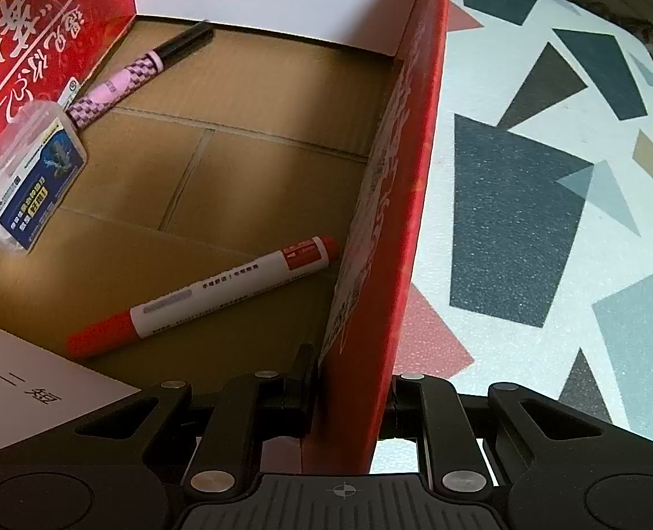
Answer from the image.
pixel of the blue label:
<24, 179>
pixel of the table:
<559, 199>
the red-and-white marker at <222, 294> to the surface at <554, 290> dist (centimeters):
18.3
